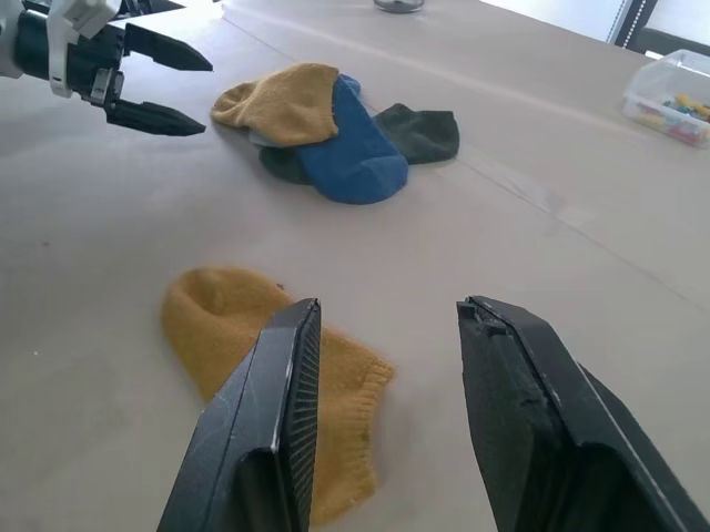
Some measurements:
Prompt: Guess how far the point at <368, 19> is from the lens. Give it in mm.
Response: 649 mm.

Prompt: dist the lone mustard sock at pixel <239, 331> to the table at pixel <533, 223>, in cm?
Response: 23.6 cm.

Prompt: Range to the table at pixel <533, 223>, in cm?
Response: 33.9 cm.

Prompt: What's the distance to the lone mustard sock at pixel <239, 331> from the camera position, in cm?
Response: 24.7 cm.

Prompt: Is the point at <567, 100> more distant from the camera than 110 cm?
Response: No.

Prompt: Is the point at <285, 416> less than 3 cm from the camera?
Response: No.

